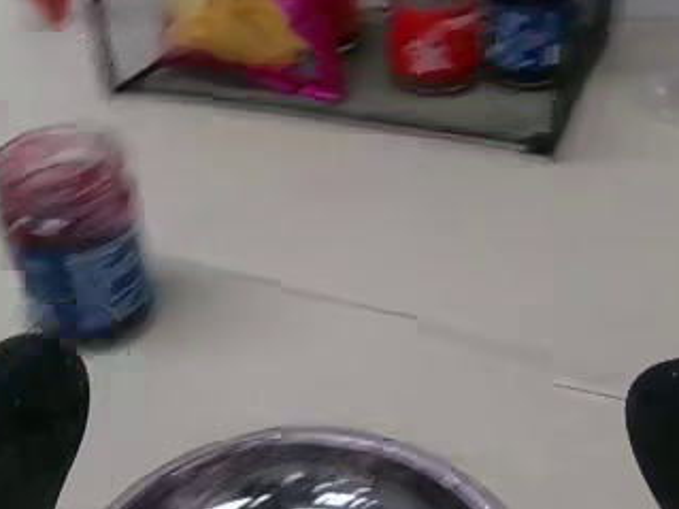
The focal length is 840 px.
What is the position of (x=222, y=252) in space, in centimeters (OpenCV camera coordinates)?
(-5.7, -0.1, 40.9)

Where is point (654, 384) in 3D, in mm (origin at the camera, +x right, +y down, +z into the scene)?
(37, 15, 100)

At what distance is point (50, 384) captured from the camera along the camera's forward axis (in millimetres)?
91

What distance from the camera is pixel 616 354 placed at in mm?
343

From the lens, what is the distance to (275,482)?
0.880 ft

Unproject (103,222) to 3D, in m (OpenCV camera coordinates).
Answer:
(-0.092, -0.012, 0.324)

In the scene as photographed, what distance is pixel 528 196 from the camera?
44.6 cm

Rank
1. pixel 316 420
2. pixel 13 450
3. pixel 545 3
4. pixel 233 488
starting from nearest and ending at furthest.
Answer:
pixel 13 450 < pixel 233 488 < pixel 316 420 < pixel 545 3

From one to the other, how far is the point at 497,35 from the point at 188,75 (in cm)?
20.5

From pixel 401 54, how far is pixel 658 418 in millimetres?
462

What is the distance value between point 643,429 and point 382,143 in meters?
0.405

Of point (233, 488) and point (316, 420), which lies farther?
point (316, 420)

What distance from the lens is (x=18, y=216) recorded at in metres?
0.314

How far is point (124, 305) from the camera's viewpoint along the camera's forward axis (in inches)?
13.51

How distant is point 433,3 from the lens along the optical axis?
514 millimetres

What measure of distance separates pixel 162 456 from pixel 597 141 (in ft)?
1.037

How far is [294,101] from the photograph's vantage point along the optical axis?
541 millimetres

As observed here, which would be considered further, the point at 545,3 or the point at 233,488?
the point at 545,3

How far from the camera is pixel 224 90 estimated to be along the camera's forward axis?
0.562m

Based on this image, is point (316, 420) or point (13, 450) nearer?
point (13, 450)

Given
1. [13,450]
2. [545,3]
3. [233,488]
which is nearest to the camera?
[13,450]

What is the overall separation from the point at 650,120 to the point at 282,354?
0.290m

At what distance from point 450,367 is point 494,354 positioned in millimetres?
20
